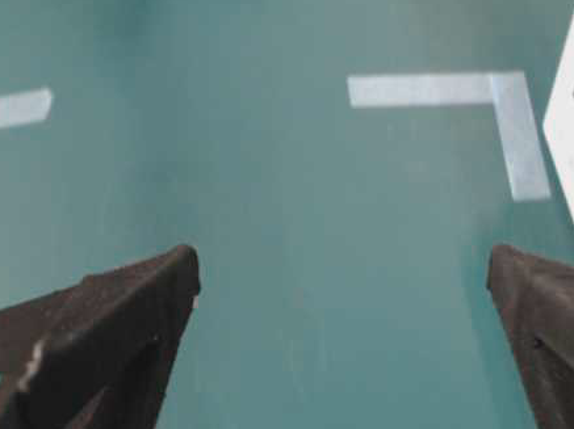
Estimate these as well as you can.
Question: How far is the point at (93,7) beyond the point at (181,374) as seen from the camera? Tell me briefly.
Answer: Roughly 95 millimeters.

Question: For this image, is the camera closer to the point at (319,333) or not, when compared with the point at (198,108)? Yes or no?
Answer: Yes.

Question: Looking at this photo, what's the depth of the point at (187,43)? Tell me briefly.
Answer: 425 millimeters or so.

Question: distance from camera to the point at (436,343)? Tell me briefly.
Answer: 347 millimeters or so.

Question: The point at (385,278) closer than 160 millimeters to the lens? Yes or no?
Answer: No.

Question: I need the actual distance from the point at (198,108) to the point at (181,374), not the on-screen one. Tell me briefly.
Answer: Somewhere around 131 millimeters.

